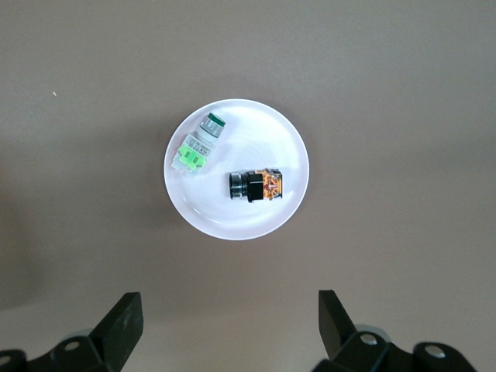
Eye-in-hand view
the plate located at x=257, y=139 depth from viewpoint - 39 centimeters
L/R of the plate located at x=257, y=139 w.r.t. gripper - right
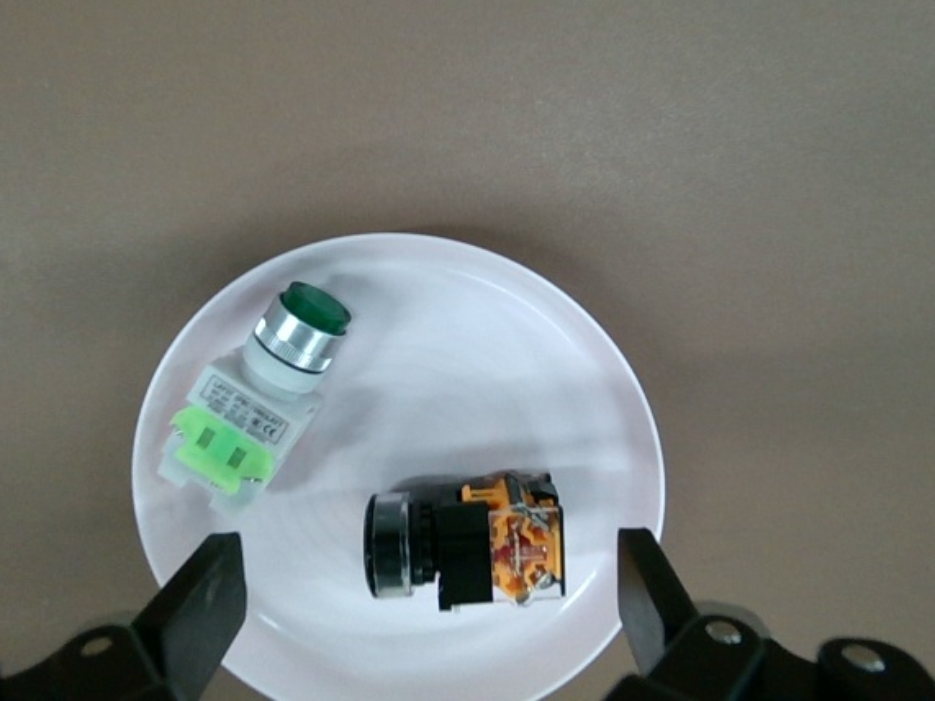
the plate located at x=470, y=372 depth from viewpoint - 23 centimeters
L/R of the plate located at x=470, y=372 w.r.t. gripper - right
